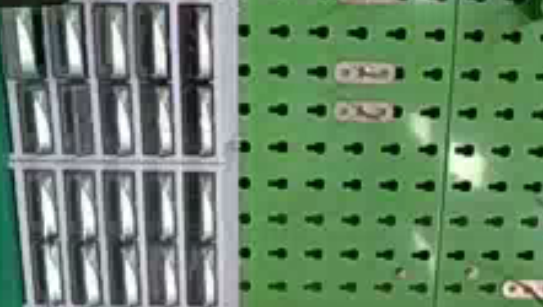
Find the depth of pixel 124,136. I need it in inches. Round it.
Roughly 24 inches from the viewpoint.
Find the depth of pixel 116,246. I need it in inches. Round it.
Roughly 25 inches from the viewpoint.
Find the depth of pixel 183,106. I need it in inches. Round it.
Roughly 23 inches from the viewpoint.
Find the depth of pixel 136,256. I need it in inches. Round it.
Roughly 24 inches from the viewpoint.
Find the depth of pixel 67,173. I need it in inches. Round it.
Roughly 24 inches from the viewpoint.
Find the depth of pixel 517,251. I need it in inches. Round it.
Roughly 31 inches from the viewpoint.
